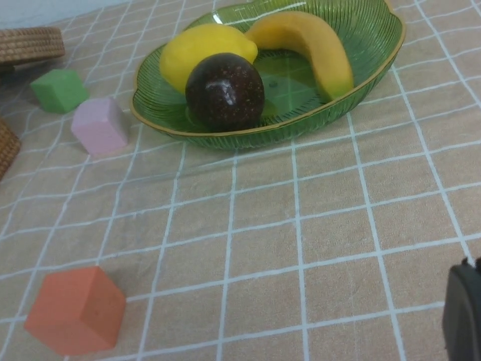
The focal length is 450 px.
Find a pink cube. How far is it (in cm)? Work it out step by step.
Location: (100, 124)
Endpoints: (89, 100), (109, 151)
Apparent size = sqrt((109 - 89)^2 + (151 - 100)^2) = 55 px
True size: about 5.0 cm
Distance from the camera = focal length * true size / apparent size = 450 * 5.0 / 55 = 40.9 cm
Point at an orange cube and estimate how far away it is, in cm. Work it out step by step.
Location: (73, 321)
Endpoints: (39, 292), (119, 328)
Apparent size = sqrt((119 - 39)^2 + (328 - 292)^2) = 88 px
True size: about 4.9 cm
Distance from the camera = focal length * true size / apparent size = 450 * 4.9 / 88 = 25.1 cm
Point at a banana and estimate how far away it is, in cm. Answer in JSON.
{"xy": [289, 30], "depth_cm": 42.9}
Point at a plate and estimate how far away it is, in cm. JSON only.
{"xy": [370, 28], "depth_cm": 42.8}
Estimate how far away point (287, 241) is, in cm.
29.3
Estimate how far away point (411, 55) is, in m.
0.413
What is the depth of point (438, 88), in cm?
36.8
